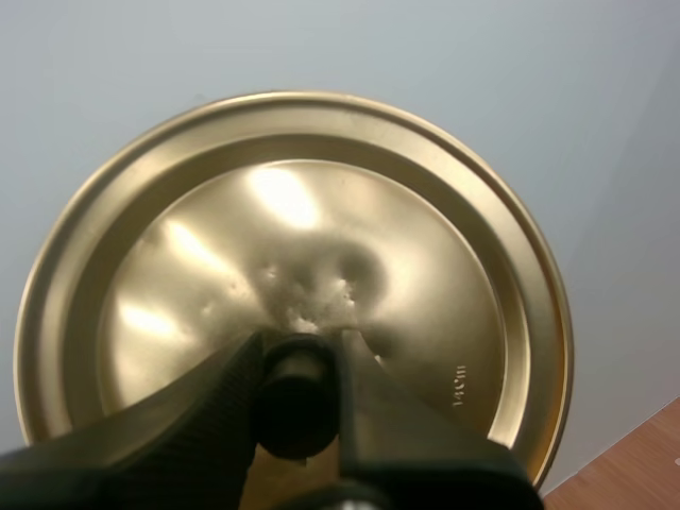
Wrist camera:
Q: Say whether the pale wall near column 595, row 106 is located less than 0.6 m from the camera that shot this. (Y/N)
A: Y
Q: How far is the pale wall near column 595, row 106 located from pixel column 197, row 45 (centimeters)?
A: My estimate is 38.5 cm.
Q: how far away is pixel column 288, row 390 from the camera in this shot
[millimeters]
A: Depth: 112 mm.
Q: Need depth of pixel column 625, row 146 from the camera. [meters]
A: Around 0.443 m.
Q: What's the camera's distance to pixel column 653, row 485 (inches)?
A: Around 20.7 in.
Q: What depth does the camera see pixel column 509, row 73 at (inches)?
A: Maybe 15.2 in.
